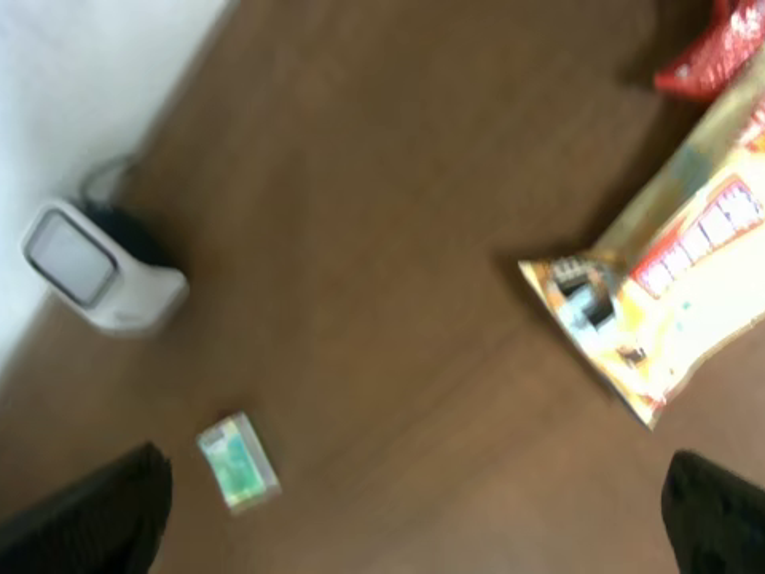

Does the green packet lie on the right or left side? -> left
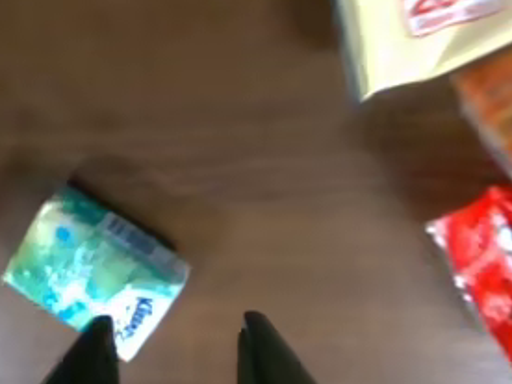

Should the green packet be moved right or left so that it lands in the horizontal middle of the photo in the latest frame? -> right
